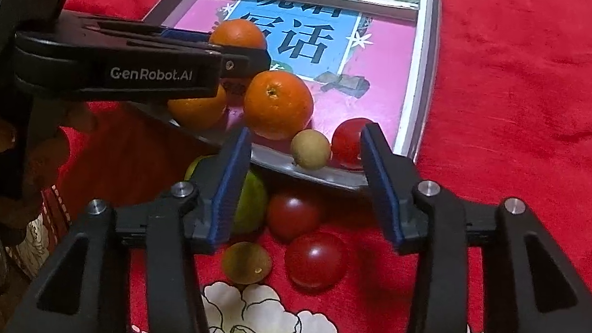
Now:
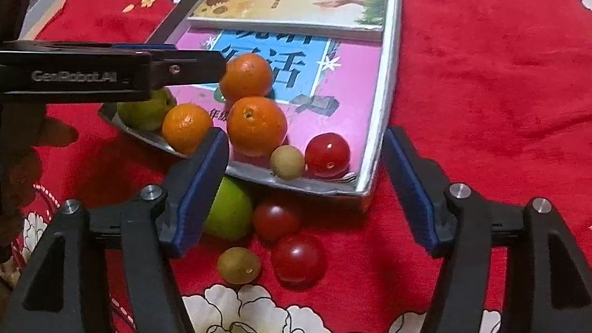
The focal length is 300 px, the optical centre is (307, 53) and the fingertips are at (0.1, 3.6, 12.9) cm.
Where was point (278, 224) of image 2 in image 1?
[295, 219]
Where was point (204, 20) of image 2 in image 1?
out of view
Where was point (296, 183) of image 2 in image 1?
[319, 173]
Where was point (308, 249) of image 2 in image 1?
[328, 249]
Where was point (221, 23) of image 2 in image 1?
out of view
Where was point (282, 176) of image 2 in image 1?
[305, 165]
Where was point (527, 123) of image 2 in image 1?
[564, 125]
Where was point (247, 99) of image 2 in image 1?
[270, 74]
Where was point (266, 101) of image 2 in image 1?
[291, 78]
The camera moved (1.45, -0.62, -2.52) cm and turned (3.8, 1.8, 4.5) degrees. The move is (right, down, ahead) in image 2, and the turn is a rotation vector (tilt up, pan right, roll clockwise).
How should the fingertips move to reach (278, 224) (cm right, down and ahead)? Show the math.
In image 1: (295, 219)
Lens distortion: too large to triangulate
Depth by eye ≈ 15.7 cm
Right of the camera ≈ -1.7 cm
Down from the camera ≈ 10.2 cm
From the fingertips = (right, down, depth) - fingertips = (-1.7, 10.2, 15.7) - (0.1, 3.6, 12.9) = (-1.8, 6.6, 2.8) cm
Between the fingers? no
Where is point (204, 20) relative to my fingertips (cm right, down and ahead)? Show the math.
In image 1: out of view, so can't triangulate
Depth by eye ≈ 30.5 cm
Right of the camera ≈ -11.1 cm
Down from the camera ≈ -3.6 cm
From the fingertips = (right, down, depth) - fingertips = (-11.1, -3.6, 30.5) - (0.1, 3.6, 12.9) = (-11.2, -7.2, 17.6) cm
Between the fingers? no
